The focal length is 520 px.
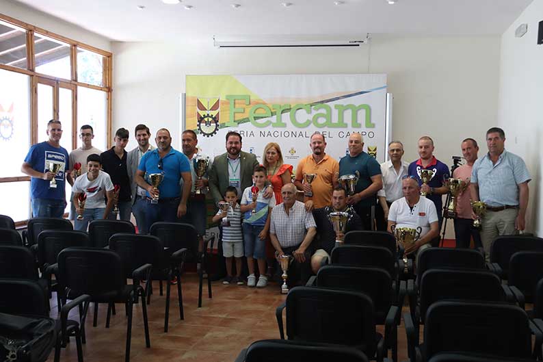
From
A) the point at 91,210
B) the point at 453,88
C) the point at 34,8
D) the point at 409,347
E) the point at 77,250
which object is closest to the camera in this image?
the point at 409,347

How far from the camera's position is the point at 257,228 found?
19.7 ft

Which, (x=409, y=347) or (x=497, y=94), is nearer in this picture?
(x=409, y=347)

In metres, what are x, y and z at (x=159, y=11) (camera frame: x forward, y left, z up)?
(7.55, 1.62, 2.45)

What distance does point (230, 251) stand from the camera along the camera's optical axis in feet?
20.0

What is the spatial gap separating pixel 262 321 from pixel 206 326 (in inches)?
20.7

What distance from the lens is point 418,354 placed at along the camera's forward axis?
267 centimetres

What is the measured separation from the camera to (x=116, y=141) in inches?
254

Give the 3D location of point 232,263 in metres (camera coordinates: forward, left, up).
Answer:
(6.48, 0.48, -1.03)

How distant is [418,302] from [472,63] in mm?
6218

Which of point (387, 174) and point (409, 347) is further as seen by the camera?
point (387, 174)

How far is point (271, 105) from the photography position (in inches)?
353

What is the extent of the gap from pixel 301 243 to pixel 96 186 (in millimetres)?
2450

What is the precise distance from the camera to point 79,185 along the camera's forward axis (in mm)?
6004

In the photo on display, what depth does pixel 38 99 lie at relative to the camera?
786 centimetres

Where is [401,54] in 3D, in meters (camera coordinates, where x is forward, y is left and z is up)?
(8.98, -2.25, 2.19)

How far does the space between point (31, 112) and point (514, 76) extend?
7011 mm

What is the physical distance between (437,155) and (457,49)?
182 centimetres

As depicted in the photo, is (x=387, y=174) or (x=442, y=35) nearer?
(x=387, y=174)

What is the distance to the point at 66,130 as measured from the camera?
8688 mm

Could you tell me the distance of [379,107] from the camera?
28.4 ft

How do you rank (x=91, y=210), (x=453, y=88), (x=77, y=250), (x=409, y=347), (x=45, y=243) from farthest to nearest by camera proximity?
(x=453, y=88) → (x=91, y=210) → (x=45, y=243) → (x=77, y=250) → (x=409, y=347)

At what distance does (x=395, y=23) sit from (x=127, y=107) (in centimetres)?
511
